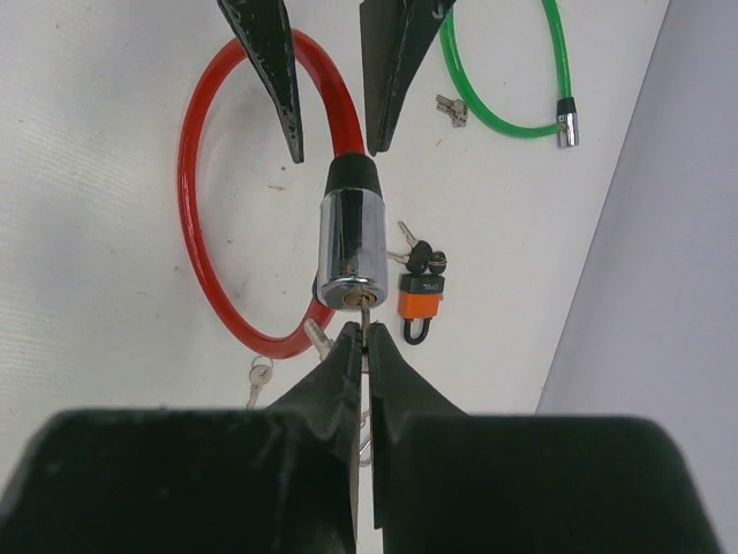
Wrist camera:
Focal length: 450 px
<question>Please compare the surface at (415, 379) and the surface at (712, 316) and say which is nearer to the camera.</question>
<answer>the surface at (415, 379)</answer>
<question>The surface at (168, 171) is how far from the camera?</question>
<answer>about 312 mm</answer>
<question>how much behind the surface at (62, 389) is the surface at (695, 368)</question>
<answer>about 231 mm</answer>
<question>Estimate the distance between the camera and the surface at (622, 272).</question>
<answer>about 624 mm</answer>
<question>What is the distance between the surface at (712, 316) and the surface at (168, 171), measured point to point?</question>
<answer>about 601 mm</answer>
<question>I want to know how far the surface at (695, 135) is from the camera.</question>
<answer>about 608 mm</answer>
